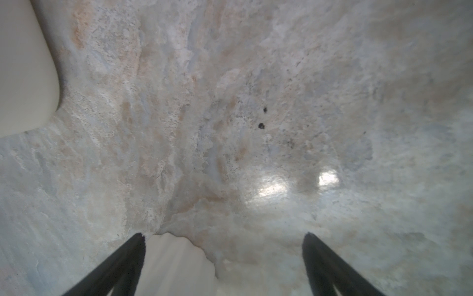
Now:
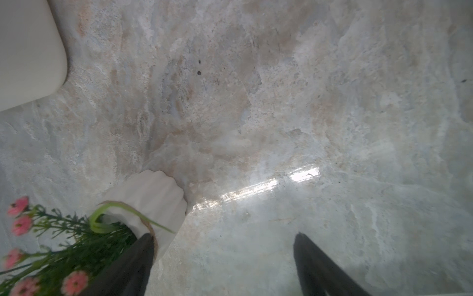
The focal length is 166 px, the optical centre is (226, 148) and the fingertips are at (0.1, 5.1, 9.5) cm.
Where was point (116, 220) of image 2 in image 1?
out of view
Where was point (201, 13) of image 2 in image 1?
[282, 31]
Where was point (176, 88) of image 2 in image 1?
[220, 141]
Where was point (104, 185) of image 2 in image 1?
[110, 236]
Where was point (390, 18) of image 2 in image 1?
out of view
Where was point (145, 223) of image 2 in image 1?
out of view
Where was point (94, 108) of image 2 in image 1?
[98, 148]
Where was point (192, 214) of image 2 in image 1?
[223, 292]
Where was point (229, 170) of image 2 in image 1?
[287, 258]
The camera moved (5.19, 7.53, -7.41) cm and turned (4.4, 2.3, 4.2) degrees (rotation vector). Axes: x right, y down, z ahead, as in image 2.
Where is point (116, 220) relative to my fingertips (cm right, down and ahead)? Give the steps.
Same point in image 1: out of view, so can't triangulate
Depth by eye ≈ 17.3 cm
Right of the camera ≈ -11.5 cm
Down from the camera ≈ 7.0 cm
Offset = (right, down, depth) - fingertips = (-11.5, 7.0, 17.3) - (0.1, 5.1, 9.5) = (-11.6, 1.9, 7.8) cm
Between the fingers? no
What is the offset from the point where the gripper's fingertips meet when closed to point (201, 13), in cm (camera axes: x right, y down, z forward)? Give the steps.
Same point in image 1: (282, 31)
Lens distortion: small
Without the rotation = (282, 31) rotated by (-4.4, -2.3, -4.2) degrees = (264, 47)
Disparity in x = 264 - 201 = 63 px
Pixels from centre = 264 - 226 = 38 px
Depth = (focal length * move right - pixels from centre * move ahead) / disparity = (166 * 5.19 - 38 * (-7.41)) / 63 = (861.54 - (-281.58)) / 63 = 1143.12 / 63 = 18.1 cm
Right of the camera ≈ -2.7 cm
Down from the camera ≈ -13.7 cm
Offset = (right, down, depth) - fingertips = (-2.7, -13.7, 18.1) - (0.1, 5.1, 9.5) = (-2.8, -18.8, 8.6) cm
Between the fingers? no
